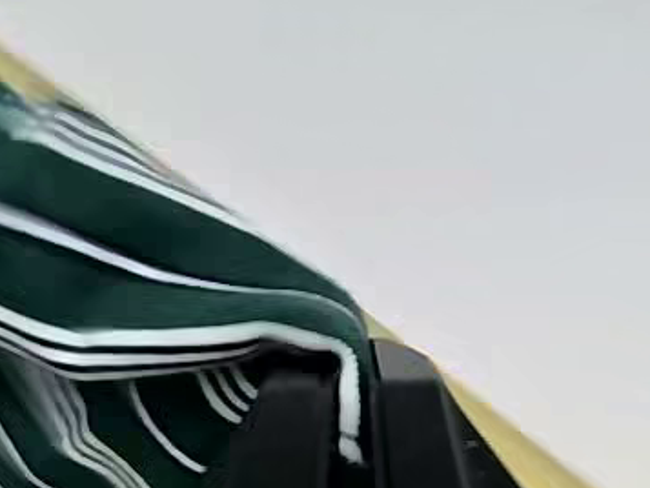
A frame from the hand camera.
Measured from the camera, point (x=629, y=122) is 15 in away.
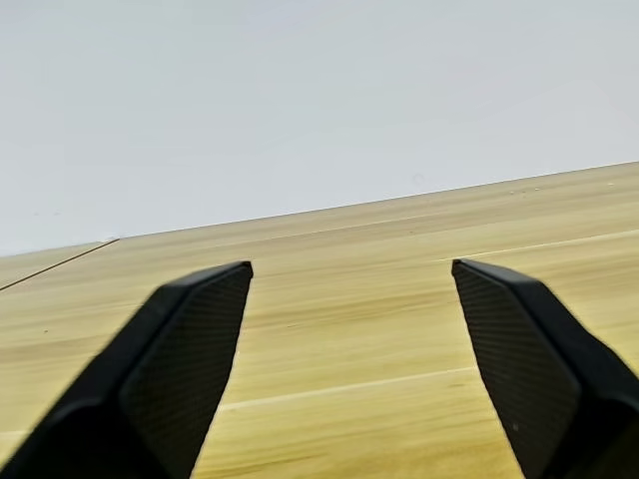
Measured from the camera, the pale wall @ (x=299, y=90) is 22 in away.
